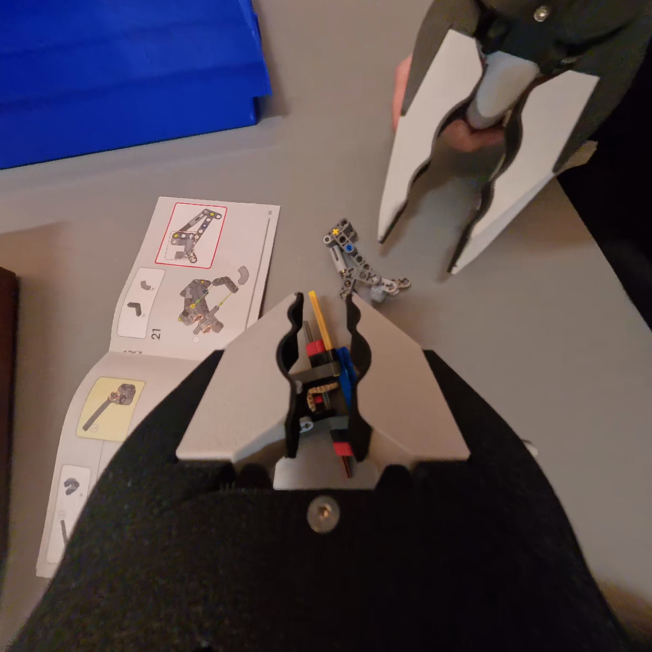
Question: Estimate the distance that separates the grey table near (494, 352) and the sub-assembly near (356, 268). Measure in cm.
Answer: Roughly 11.5 cm in a straight line.

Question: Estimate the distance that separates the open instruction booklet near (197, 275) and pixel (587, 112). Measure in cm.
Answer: Roughly 24.1 cm in a straight line.

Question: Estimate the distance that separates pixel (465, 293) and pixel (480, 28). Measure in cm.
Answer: Roughly 14.5 cm in a straight line.

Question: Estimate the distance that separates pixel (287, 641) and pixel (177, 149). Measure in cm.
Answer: Roughly 31.7 cm in a straight line.

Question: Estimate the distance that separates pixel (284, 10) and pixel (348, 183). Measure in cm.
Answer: Roughly 24.0 cm in a straight line.

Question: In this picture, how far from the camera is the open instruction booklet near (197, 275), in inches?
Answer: The camera is 8.2 in from the open instruction booklet near (197, 275).

